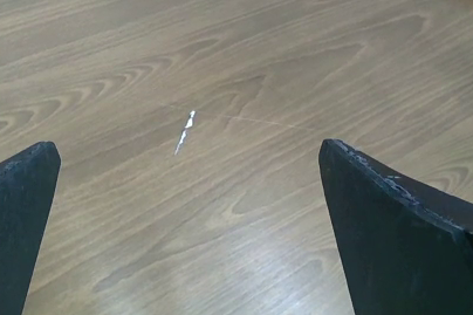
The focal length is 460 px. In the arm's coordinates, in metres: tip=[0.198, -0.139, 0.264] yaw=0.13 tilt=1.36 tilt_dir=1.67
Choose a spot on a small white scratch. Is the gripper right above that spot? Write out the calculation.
Small white scratch: at (190, 123)
Where the gripper would land: (134, 262)
Offset right in the image ≈ 0.047 m
Offset up in the image ≈ 0.129 m
Image right, in the arm's axes = (cos(yaw), sin(yaw)) = (cos(0.13), sin(0.13)) = (0.992, 0.130)
Image up, in the arm's axes = (-sin(yaw), cos(yaw)) = (-0.130, 0.992)
Move = offset right × image right + offset up × image up = 0.047 × (0.992, 0.130) + 0.129 × (-0.130, 0.992) = (0.030, 0.134) m
New position = tip + move = (0.198, -0.139) + (0.030, 0.134) = (0.228, -0.005) m
Distance to move = √(0.030² + 0.134²) = 0.137 m
Lined up (within 0.02 m)? 0.137 ≥ 0.02, so no
